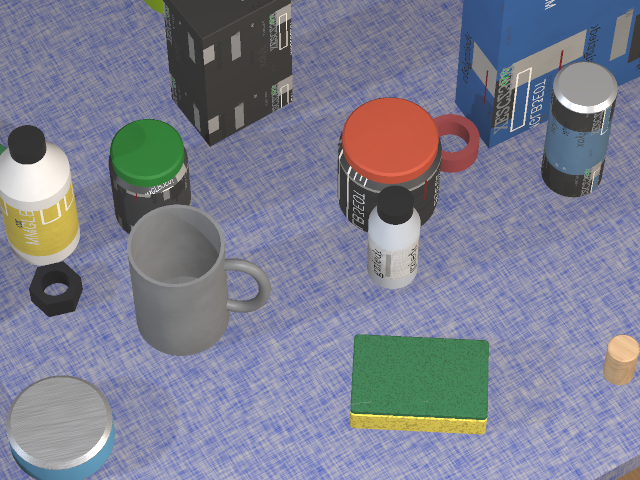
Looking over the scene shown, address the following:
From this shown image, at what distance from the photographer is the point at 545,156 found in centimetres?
199.3

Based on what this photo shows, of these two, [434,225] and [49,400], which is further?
[434,225]

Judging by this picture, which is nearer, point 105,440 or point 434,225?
point 105,440

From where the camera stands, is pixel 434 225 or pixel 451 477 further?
pixel 434 225

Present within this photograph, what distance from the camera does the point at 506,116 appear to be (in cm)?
201.4

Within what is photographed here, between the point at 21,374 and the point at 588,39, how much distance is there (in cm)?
55.6

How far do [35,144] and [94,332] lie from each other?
17.4cm

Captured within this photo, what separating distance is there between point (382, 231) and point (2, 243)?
1.098 ft

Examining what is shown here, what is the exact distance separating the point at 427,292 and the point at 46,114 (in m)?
0.380

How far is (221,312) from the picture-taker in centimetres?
191.1

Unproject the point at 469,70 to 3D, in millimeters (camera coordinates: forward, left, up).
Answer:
(2002, -129, 146)

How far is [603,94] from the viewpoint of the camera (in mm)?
1909

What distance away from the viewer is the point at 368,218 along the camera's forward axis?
6.464 feet

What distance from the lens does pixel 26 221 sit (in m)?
1.921

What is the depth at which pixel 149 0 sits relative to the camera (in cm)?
211.9

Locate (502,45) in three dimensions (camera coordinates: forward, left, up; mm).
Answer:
(1917, -150, 160)

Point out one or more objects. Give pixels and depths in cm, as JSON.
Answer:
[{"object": "can", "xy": [578, 128], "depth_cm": 192.3}]

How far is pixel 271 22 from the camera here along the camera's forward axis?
1954 mm
